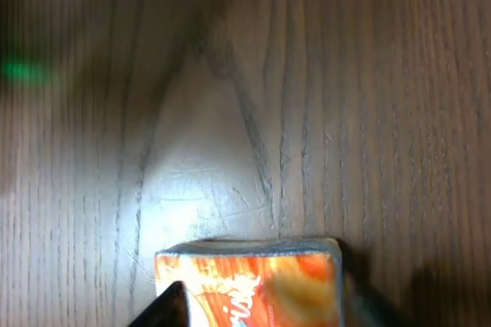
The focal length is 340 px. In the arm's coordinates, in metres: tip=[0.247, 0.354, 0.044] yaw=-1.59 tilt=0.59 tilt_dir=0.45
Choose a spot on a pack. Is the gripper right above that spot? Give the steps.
Pack: at (258, 298)
Spot straight below the gripper: (276, 287)
Gap right in the image ≈ -0.007 m
Gap up in the image ≈ -0.004 m
Image right, in the arm's axes = (cos(yaw), sin(yaw)) = (cos(-1.59), sin(-1.59)) = (-0.019, -1.000)
Image up, in the arm's axes = (-sin(yaw), cos(yaw)) = (1.000, -0.019)
Move = gap right × image right + gap up × image up = -0.007 × (-0.019, -1.000) + (-0.004) × (1.000, -0.019) = (-0.004, 0.007) m
Goal = tip + move = (0.247, 0.354) + (-0.004, 0.007) = (0.243, 0.361) m
Distance to move = √((-0.004)² + 0.007²) = 0.008 m
Lined up (within 0.02 m)? 0.008 < 0.02, so yes
